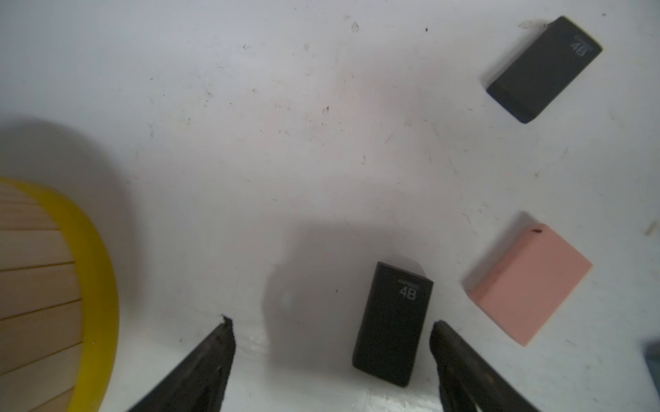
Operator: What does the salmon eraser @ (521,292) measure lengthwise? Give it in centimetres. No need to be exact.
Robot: approximately 4cm
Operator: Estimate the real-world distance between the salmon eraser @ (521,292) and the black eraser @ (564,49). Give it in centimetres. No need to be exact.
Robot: approximately 11cm
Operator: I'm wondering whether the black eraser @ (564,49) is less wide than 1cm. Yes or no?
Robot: no
